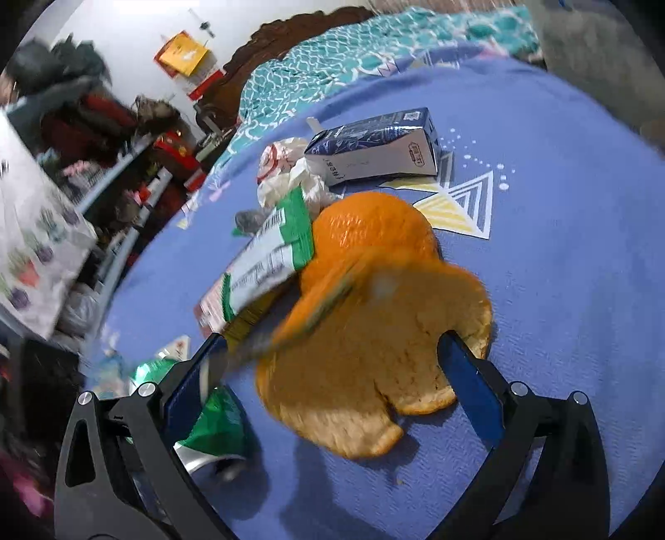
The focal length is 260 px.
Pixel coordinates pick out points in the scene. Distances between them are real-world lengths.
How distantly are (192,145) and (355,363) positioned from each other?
8.018 ft

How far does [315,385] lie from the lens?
3.88 inches

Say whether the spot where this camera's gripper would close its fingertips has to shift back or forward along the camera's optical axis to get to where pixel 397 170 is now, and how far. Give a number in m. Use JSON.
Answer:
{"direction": "forward", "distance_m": 0.064}

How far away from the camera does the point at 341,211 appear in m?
0.134

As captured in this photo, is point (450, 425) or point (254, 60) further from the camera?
point (254, 60)

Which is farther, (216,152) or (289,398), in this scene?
(216,152)

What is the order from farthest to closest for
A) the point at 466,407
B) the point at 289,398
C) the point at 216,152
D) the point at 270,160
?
the point at 216,152
the point at 270,160
the point at 289,398
the point at 466,407

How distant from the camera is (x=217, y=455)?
0.336 ft

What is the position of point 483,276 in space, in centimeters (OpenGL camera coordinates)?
(8.2, -0.5, -12.3)

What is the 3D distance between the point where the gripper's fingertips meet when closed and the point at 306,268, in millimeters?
39

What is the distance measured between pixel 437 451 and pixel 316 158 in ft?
0.756

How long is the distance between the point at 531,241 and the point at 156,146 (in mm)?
2254

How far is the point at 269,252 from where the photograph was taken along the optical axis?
5.89 inches

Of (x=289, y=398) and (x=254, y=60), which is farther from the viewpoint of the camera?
(x=254, y=60)

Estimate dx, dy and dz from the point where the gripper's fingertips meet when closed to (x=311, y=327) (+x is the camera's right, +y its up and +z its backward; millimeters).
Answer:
(-9, 15, 38)

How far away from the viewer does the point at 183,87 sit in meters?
1.532

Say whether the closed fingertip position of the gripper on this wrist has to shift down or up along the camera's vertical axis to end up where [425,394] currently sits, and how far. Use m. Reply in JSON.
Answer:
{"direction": "down", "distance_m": 0.019}

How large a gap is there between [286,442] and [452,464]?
0.303 feet

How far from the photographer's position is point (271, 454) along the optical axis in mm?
121

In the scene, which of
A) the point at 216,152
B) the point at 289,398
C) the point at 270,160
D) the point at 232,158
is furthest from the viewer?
the point at 216,152

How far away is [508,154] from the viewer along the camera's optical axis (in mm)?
159

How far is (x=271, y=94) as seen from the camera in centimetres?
136.5

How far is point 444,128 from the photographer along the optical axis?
22.2cm

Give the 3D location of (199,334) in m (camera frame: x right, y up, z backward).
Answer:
(-0.132, -0.066, -0.224)

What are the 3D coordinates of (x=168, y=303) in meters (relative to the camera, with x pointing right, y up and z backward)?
(-0.233, -0.051, -0.308)

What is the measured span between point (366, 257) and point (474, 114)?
253mm

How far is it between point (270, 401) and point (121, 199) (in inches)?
68.52
